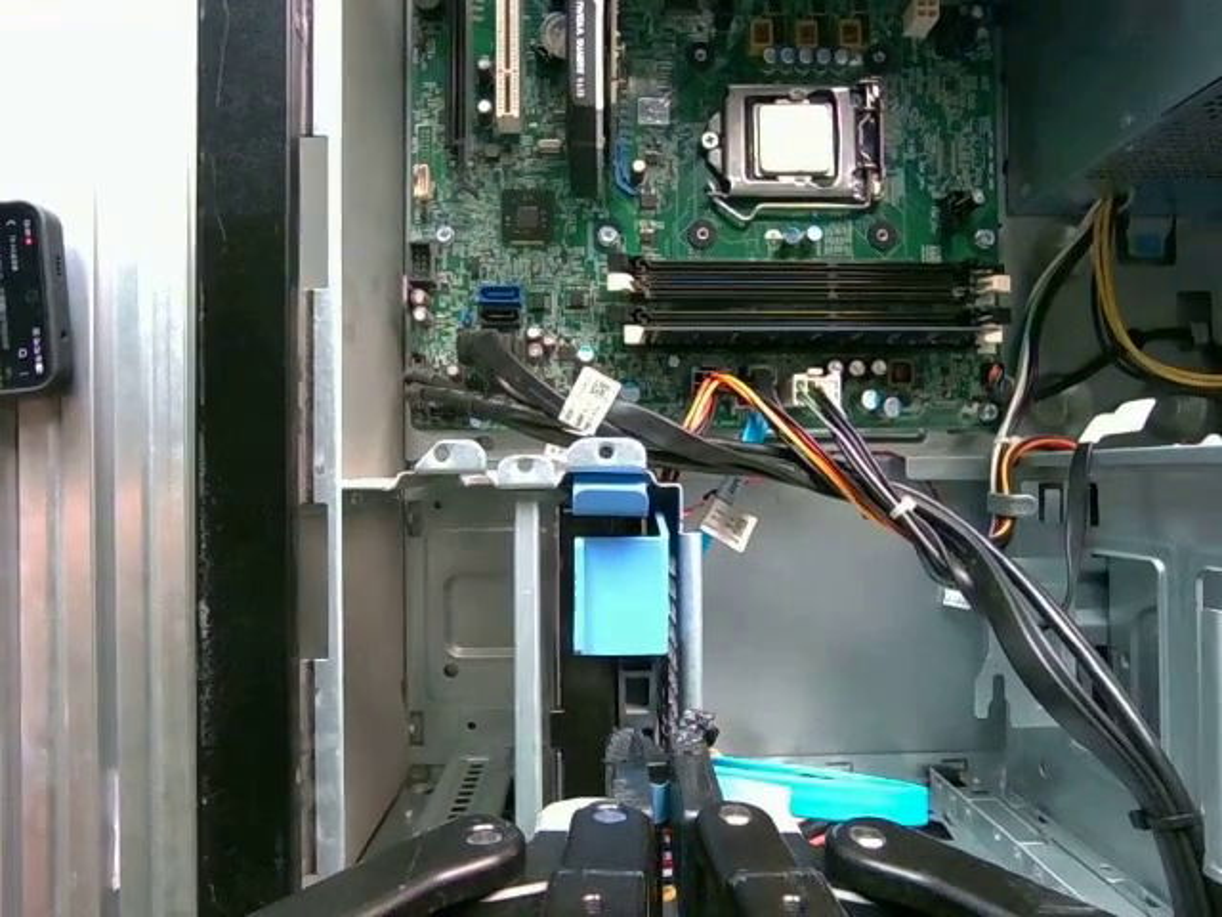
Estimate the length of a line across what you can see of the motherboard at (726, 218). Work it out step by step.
Physical size ~ 24.4 cm
Endpoints: (411, 218), (997, 218)
Size in pixels = 997 - 411 = 586 px
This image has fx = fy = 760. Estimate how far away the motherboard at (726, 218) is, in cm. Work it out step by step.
Distance from the camera = focal length * physical size / size in pixels = 760 * 24.4 / 586 = 31.6 cm
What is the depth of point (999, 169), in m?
0.322
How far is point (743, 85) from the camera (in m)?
0.311
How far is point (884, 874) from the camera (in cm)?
9.6
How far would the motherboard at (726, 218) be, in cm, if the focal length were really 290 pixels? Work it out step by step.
Distance from the camera = focal length * physical size / size in pixels = 290 * 24.4 / 586 = 12.1 cm
